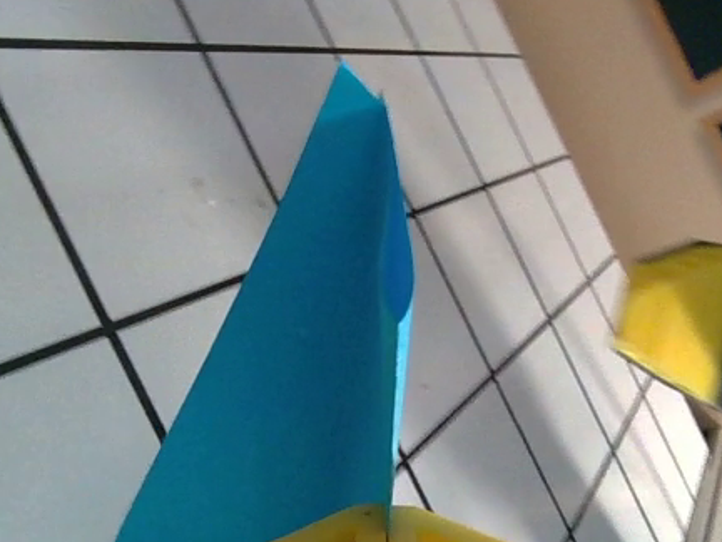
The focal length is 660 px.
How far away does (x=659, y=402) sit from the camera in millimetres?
548

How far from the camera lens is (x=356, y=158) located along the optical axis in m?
0.123

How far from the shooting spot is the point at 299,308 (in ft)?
0.387

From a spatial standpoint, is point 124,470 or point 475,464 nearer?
point 124,470

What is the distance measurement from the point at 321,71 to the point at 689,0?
0.409 meters

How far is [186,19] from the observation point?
0.290 metres

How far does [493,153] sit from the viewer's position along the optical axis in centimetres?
48.2

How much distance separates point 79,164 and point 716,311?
0.225 m

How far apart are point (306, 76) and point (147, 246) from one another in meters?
0.150

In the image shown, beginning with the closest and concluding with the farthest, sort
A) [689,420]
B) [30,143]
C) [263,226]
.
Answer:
[30,143] < [263,226] < [689,420]

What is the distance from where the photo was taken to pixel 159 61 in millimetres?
269

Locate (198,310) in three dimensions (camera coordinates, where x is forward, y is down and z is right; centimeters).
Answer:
(23.6, 1.4, -5.8)

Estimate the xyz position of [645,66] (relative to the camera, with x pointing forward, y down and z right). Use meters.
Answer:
(0.612, -0.189, 0.263)

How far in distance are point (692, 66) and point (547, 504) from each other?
1.437ft

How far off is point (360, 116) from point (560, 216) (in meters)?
0.437

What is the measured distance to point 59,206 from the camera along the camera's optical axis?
212mm

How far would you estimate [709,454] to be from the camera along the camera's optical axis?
0.597 meters

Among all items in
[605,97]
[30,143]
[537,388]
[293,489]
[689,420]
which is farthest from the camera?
[605,97]

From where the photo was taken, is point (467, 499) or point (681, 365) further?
point (467, 499)

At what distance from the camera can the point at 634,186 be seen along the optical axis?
63.8 cm

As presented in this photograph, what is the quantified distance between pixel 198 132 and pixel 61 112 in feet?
0.186

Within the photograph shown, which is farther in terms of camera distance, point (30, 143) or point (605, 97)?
point (605, 97)

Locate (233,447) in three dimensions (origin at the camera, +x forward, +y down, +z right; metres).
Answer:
(0.118, 0.032, -0.023)
